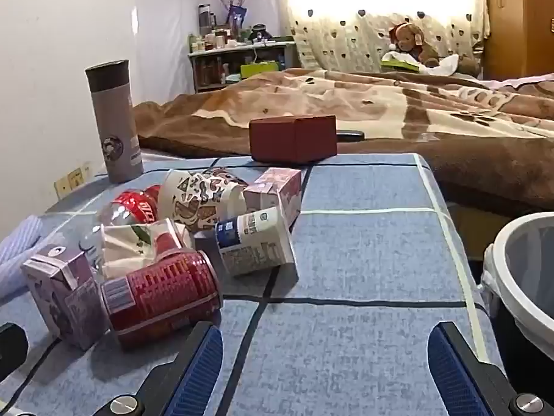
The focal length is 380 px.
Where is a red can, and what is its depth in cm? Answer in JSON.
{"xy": [162, 297], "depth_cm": 23.6}
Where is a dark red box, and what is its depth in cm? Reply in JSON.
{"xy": [277, 140], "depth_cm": 53.3}
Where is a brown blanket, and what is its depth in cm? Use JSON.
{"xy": [551, 145], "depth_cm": 72.6}
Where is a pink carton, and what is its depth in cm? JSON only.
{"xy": [60, 281], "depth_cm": 21.4}
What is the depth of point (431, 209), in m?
0.400
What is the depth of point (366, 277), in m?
0.309
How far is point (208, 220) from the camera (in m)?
0.332
